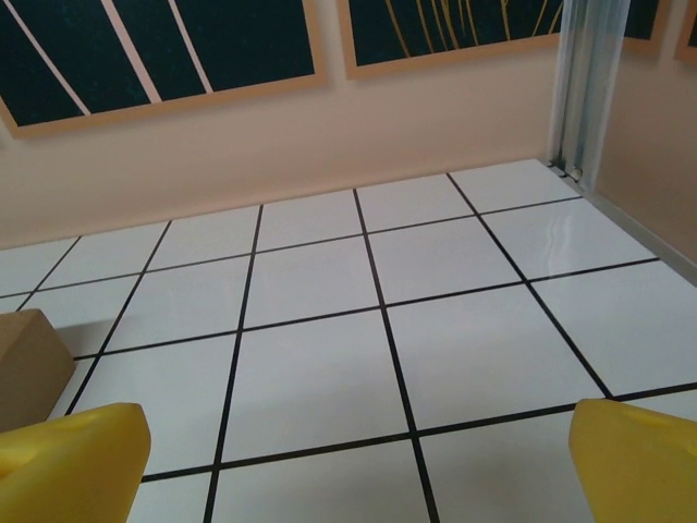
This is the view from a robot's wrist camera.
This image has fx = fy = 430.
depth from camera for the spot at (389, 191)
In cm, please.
Close to 44.1 cm.
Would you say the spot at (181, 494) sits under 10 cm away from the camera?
No
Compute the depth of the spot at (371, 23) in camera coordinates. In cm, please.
Close to 41.3 cm.
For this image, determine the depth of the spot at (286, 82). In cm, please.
The camera is 43.5 cm from the spot at (286, 82).
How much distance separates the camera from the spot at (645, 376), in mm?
I'd say 220 mm.
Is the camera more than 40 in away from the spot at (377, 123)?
No
